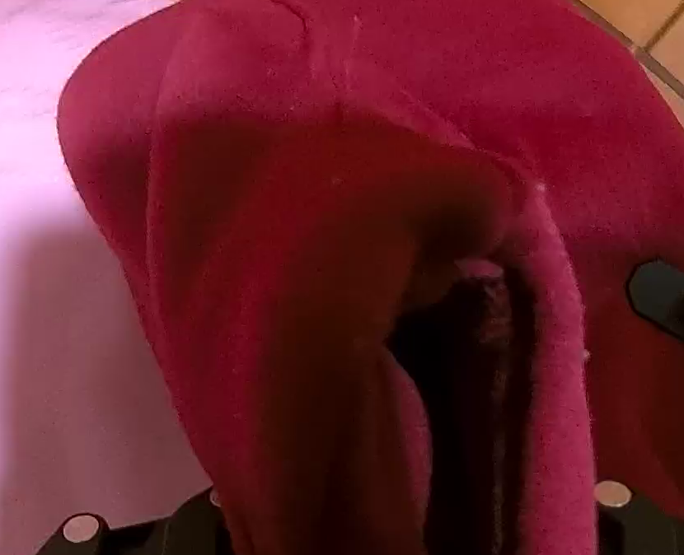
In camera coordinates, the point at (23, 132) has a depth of 19.7 centimetres.
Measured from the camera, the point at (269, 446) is 6.9 centimetres away.
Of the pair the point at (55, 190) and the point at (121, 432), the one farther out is the point at (55, 190).
